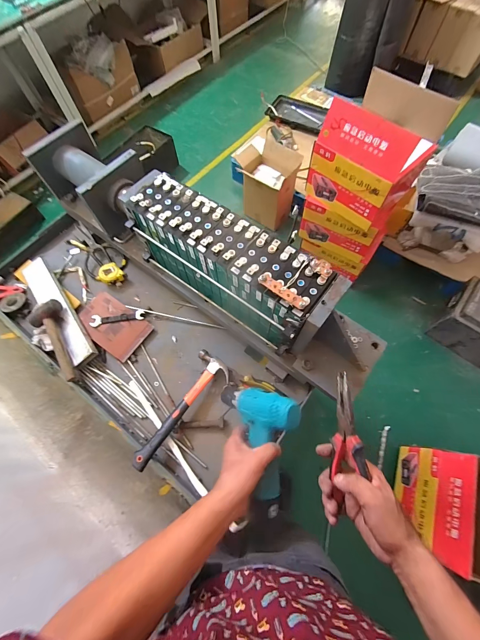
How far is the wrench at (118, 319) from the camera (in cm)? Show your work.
Edge pixels: (89, 322), (147, 314)
Physical size across the view ≈ 17.7 cm
Apparent size = √((147 - 89)² + (322 - 314)²) = 59 px
Focal length ≈ 280 px
Depth = focal length · physical size / apparent size = 280 · 17.7 / 59 = 84.0 cm
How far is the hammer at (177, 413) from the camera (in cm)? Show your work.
Edge pixels: (213, 357), (141, 472)
Physical size across the view ≈ 35.1 cm
Apparent size = √((213 - 141)² + (472 - 357)²) = 136 px
Depth = focal length · physical size / apparent size = 280 · 35.1 / 136 = 72.3 cm
